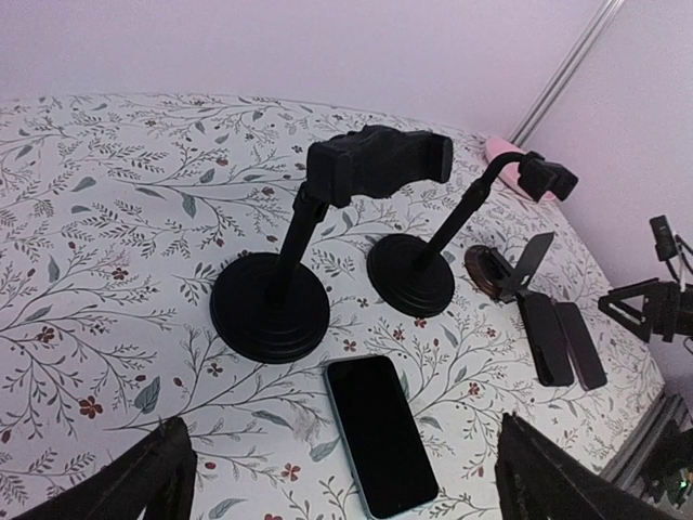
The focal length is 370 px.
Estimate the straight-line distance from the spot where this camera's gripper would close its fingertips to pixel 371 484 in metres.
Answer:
0.210

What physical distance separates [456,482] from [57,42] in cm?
71.5

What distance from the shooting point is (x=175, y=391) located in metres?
0.258

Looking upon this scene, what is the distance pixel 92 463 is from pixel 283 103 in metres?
0.562

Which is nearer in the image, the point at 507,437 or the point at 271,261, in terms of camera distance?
the point at 507,437

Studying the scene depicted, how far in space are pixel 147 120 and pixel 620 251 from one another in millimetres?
912

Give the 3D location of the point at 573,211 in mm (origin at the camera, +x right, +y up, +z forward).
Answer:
(541, 101, 750)

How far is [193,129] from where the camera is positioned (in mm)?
458

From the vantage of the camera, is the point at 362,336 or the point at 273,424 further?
the point at 362,336

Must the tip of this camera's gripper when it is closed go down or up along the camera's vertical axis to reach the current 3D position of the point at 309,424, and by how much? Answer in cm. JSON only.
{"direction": "down", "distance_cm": 8.8}

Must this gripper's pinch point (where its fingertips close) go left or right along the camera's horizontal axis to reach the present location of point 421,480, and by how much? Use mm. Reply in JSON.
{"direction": "right", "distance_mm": 67}

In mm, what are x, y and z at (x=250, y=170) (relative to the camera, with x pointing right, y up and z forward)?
(-116, 106, 447)

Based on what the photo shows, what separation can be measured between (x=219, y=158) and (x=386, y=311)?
0.278 meters

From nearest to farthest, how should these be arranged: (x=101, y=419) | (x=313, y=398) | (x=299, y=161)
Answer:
(x=101, y=419)
(x=313, y=398)
(x=299, y=161)

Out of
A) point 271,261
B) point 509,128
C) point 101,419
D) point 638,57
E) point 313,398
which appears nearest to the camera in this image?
point 101,419

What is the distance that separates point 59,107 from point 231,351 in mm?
440

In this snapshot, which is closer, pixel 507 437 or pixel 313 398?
pixel 507 437

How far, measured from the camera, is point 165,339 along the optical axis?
28.1 cm

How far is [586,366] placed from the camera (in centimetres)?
43.9

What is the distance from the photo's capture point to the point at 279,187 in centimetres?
44.7

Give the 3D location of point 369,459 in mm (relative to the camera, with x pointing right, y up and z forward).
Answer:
(22, -167, 270)

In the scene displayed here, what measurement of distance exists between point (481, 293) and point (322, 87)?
425mm

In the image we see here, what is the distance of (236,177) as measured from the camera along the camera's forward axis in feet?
1.414

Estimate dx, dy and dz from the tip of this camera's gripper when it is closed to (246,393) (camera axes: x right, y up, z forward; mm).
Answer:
(-79, -61, 187)

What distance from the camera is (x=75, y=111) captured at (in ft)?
1.315

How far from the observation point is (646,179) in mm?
576

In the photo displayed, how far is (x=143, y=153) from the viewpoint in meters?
0.400
